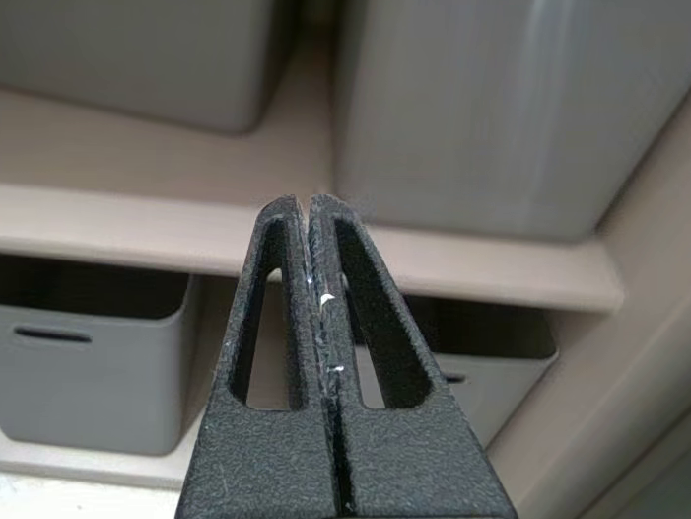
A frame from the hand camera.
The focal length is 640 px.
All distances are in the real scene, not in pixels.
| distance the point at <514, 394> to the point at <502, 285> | 19.8 cm |
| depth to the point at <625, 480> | 66.3 cm |
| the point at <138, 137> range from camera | 60.2 cm |
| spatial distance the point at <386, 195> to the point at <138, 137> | 25.3 cm |
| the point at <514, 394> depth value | 70.7 cm |
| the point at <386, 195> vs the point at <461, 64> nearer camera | the point at <461, 64> |
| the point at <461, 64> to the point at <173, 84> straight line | 28.1 cm |
